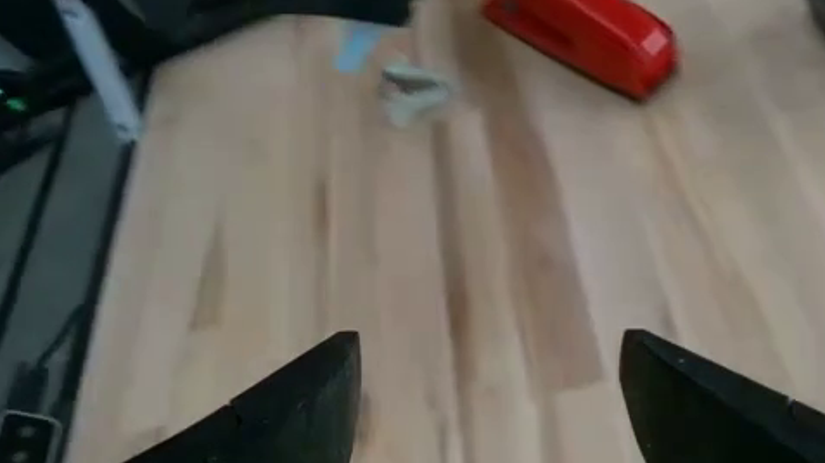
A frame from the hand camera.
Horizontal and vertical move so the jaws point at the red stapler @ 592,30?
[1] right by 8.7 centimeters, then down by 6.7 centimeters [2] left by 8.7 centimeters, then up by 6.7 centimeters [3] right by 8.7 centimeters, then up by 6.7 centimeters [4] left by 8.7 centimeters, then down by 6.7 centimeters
3
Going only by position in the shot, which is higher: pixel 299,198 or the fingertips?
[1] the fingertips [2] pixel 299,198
2
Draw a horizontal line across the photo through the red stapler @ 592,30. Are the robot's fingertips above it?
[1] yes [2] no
2
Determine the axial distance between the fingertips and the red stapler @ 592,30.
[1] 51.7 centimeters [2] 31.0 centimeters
2
